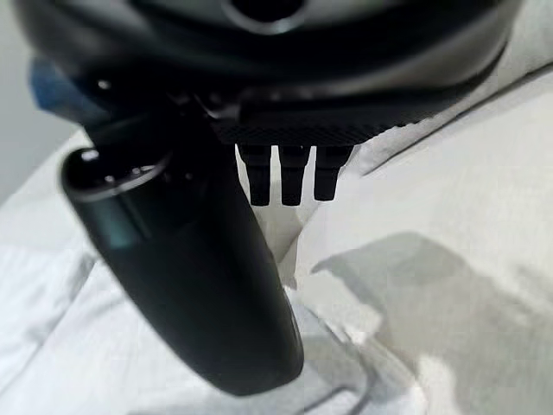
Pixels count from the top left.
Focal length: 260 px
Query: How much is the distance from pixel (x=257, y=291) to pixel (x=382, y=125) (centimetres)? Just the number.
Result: 5.8
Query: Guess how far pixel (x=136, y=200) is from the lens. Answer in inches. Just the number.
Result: 2.2
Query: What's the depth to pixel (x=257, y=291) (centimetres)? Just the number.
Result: 8.0
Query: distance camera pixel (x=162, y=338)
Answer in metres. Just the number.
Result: 0.080
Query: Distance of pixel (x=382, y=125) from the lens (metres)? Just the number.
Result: 0.066
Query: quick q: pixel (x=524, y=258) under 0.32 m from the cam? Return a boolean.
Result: true
